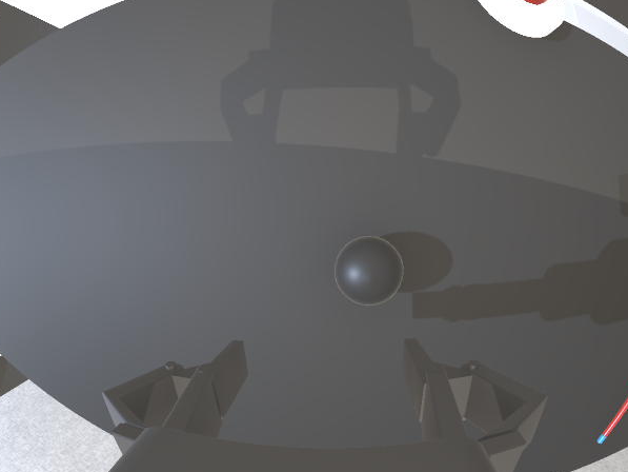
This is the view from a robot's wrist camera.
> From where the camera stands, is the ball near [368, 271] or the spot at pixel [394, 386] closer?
the ball near [368, 271]
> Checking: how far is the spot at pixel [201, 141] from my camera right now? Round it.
approximately 20 cm
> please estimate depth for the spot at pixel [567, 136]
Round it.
approximately 17 cm
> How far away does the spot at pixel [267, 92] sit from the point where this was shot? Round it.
approximately 19 cm
